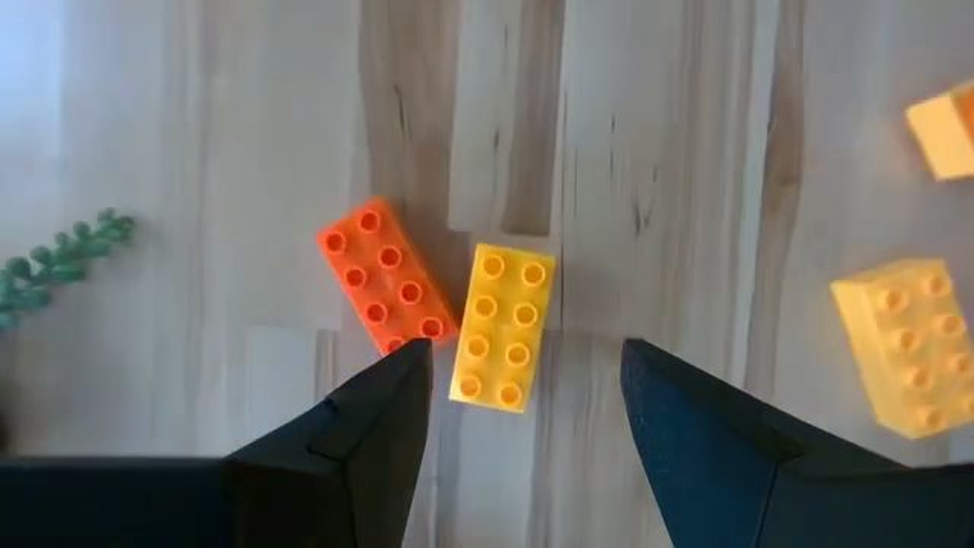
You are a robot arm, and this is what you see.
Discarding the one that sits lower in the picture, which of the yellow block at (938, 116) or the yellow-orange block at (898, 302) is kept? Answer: The yellow block
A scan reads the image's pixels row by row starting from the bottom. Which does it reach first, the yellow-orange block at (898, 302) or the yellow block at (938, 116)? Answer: The yellow-orange block
